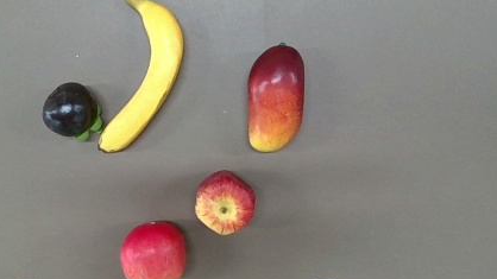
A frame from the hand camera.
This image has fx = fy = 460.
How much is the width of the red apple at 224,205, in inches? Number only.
2.6
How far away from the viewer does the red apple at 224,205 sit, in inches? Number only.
20.2
